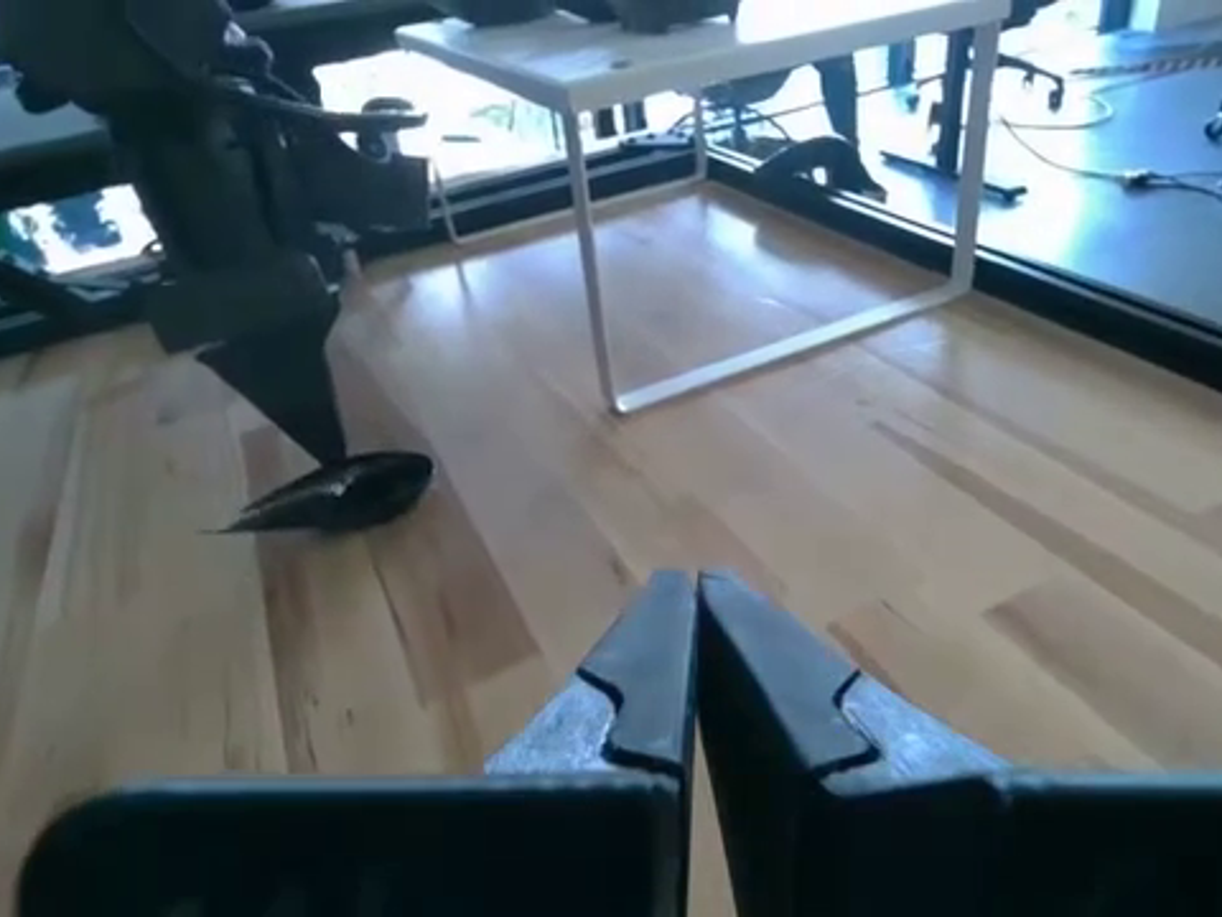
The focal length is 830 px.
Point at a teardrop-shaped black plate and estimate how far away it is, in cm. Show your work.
Pixel: (355, 495)
Edge pixels: (234, 523), (431, 474)
Span in pixels = √((431 − 234)² + (523 − 474)²) = 203 px
Real span ≈ 9.0 cm
Depth = focal length × real span ÷ span in pixels = 830 × 9.0 ÷ 203 = 36.8 cm
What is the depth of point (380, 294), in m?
0.586
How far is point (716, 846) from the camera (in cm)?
22.2
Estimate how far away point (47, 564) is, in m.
0.364
